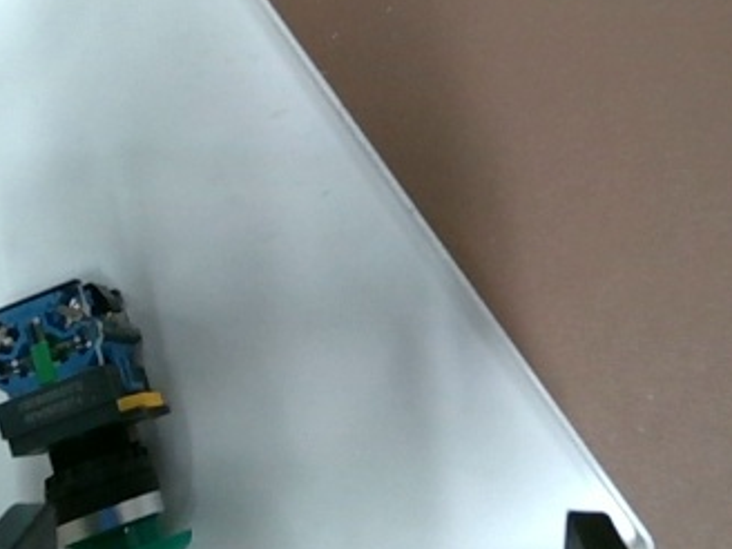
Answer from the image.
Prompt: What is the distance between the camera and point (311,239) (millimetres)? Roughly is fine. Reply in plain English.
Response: Seen from the camera, point (311,239) lies at a depth of 250 millimeters.

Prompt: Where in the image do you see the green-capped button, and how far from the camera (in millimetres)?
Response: (74,427), 228 millimeters

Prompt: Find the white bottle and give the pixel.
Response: I can't tell, because I don't see any white bottle.

